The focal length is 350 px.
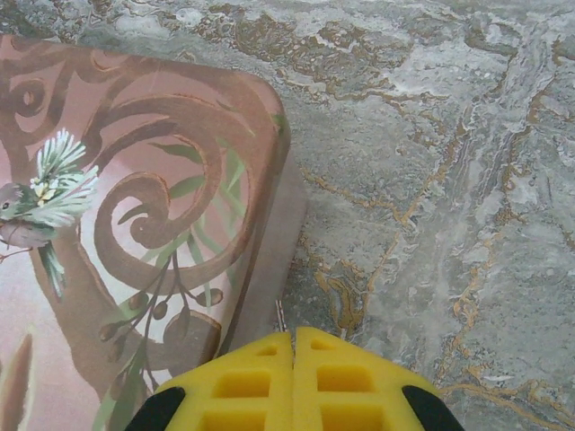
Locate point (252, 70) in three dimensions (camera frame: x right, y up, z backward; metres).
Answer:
(-0.020, 0.079, -0.192)

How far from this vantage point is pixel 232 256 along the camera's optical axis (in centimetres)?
8.3

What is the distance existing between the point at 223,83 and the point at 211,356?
0.070 m

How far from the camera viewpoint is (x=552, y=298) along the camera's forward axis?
0.144 meters

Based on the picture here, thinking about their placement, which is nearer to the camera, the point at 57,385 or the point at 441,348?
the point at 57,385

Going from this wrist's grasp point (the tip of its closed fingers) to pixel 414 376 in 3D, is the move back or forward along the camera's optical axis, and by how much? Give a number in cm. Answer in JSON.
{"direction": "back", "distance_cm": 2.6}

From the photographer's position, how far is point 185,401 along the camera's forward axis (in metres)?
0.060

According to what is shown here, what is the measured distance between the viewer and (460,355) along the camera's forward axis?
0.144 meters

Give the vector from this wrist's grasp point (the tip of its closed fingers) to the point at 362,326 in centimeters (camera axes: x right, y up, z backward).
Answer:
(3.1, -1.3, -5.9)

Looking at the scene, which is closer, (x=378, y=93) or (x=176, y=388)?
(x=176, y=388)

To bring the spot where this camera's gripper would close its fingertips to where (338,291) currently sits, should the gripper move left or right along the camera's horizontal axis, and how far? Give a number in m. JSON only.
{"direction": "right", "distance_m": 0.021}

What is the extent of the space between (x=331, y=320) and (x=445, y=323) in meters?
0.048

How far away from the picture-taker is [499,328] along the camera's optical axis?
14.4 centimetres

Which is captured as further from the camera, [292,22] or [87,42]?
[87,42]

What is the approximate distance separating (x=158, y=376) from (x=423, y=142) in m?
0.147

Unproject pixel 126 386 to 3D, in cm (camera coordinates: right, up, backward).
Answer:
(-3.7, -3.9, -7.9)

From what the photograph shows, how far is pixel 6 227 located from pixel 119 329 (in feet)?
0.142

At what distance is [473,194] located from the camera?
0.519ft

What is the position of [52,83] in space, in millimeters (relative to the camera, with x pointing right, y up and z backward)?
(-69, 39, -102)

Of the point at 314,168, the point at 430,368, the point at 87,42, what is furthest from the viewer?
the point at 87,42

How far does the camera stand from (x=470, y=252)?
6.01 inches

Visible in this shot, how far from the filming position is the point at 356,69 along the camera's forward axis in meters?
0.182

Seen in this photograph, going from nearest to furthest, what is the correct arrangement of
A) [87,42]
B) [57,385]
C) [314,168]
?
[57,385]
[314,168]
[87,42]

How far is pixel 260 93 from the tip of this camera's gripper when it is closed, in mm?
69

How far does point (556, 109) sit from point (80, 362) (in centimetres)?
20.7

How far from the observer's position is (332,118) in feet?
0.583

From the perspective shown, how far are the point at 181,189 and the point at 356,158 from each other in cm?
10.4
